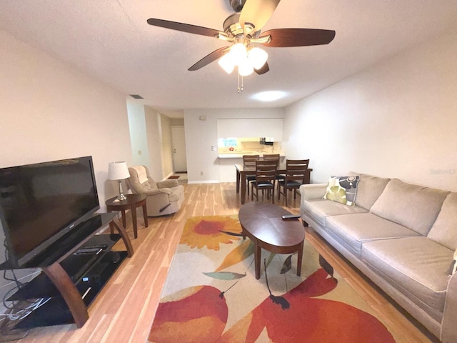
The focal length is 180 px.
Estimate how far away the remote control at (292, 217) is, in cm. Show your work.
Edge pixels: (281, 217), (300, 216)
True span across the view: about 22.7 cm
Span in pixels = sqrt((300 - 281)^2 + (217 - 216)^2) = 19 px
Depth = focal length * true span / span in pixels = 180 * 22.7 / 19 = 215.1 cm
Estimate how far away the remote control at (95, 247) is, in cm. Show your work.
Edge pixels: (83, 247), (108, 246)
True span across the view: about 26.8 cm
Span in pixels = sqrt((108 - 83)^2 + (247 - 246)^2) = 25 px
Depth = focal length * true span / span in pixels = 180 * 26.8 / 25 = 193.0 cm
